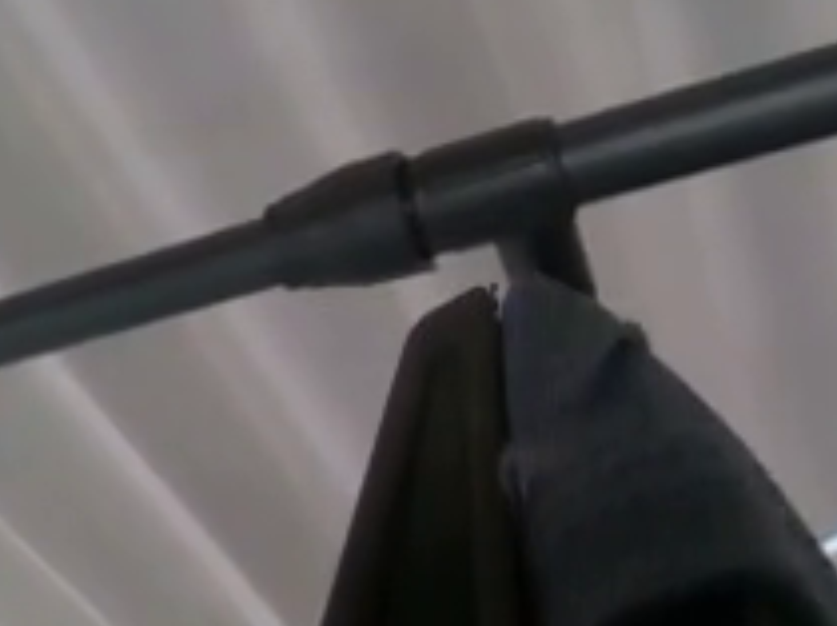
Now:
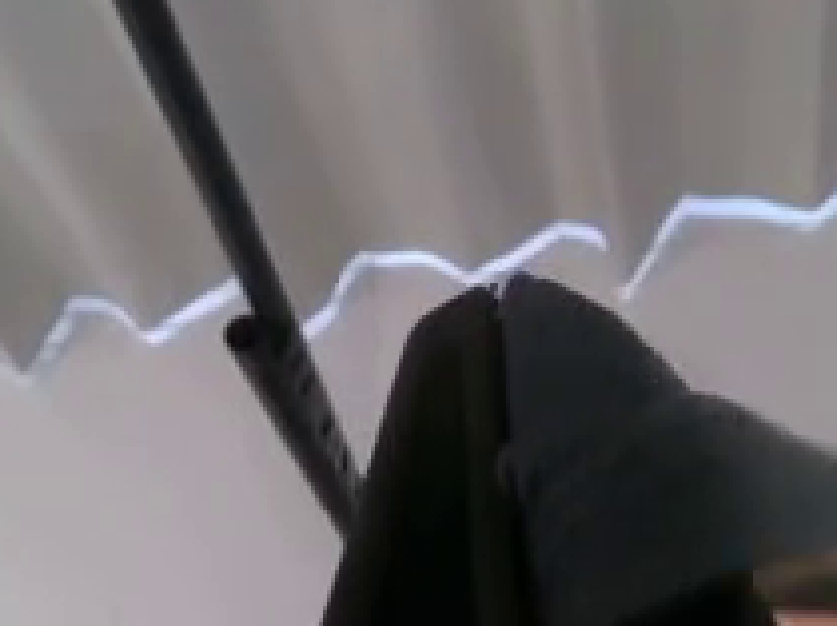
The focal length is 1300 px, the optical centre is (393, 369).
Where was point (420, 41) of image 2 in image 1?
[743, 331]
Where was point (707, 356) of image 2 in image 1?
out of view
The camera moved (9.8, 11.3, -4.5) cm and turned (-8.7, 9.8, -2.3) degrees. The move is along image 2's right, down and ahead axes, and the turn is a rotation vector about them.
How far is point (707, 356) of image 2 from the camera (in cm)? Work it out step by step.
Match in image 1: out of view, so can't triangulate
Estimated depth ≈ 148.1 cm
